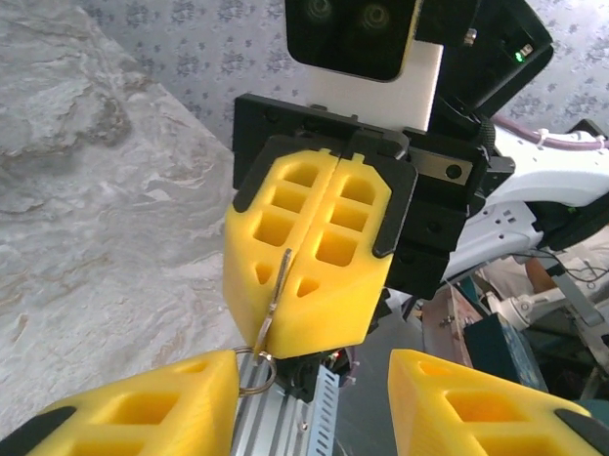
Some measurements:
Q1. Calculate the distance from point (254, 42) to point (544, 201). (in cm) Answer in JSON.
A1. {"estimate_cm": 50.4}

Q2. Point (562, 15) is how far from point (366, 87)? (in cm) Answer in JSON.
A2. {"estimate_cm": 63.9}

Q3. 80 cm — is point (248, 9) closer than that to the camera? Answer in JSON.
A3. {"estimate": true}

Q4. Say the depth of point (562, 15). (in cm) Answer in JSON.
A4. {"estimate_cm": 58.0}

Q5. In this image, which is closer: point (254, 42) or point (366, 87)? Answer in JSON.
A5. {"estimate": "point (366, 87)"}

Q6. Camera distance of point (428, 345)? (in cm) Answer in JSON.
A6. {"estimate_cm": 78.9}

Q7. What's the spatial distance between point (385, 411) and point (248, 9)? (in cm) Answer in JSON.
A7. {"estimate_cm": 68.5}

